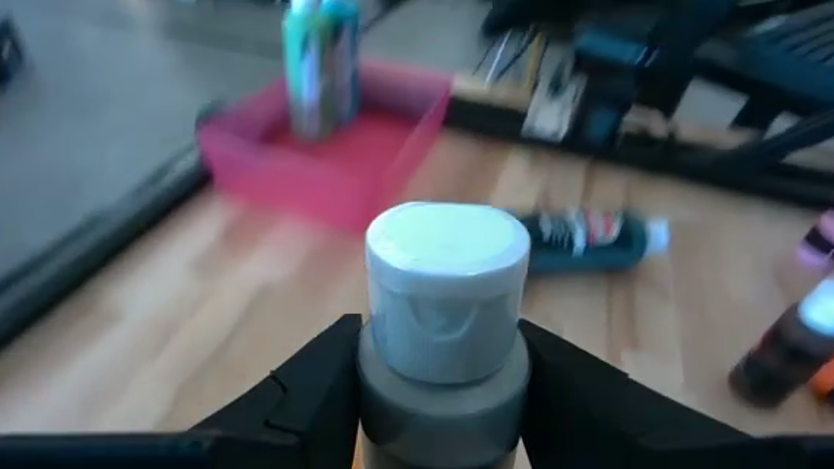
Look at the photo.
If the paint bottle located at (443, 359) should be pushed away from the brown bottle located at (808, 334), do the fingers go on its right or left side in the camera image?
right

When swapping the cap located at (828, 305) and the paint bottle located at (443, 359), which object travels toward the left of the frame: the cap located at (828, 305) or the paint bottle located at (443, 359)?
the cap

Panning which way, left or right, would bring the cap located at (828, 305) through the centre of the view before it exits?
right

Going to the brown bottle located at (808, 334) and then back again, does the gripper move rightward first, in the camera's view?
yes

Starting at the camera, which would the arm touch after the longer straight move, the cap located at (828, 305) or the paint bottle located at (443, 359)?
the cap

